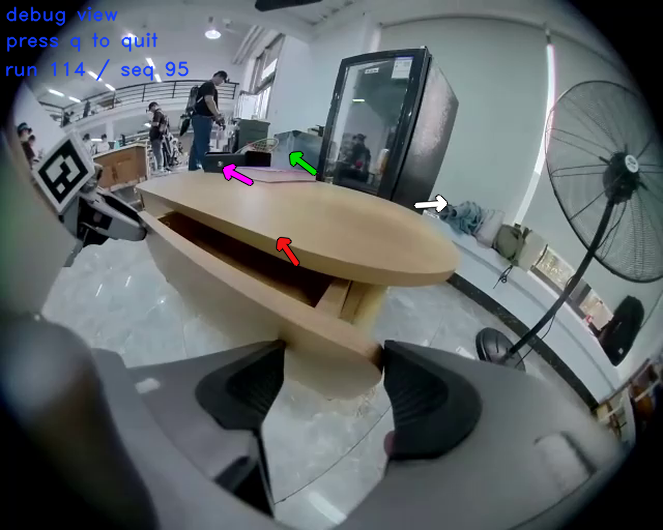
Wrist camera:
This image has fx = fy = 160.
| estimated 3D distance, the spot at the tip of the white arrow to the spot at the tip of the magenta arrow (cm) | 139.5 |
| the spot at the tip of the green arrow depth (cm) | 124.9 |
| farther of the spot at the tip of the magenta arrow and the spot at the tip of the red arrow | spot at the tip of the magenta arrow |
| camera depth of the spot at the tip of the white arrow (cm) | 101.7 |
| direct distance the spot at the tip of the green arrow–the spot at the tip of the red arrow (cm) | 153.7 |
